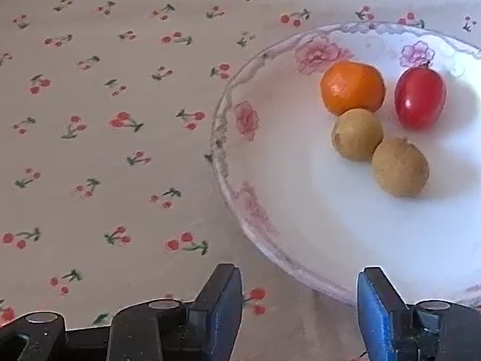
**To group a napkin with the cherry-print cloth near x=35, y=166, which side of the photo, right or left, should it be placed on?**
Left.

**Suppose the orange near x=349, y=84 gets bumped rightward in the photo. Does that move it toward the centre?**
No.

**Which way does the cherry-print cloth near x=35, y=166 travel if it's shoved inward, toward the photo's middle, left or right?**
Right.

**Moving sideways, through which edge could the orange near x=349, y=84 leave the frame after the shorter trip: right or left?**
Right.

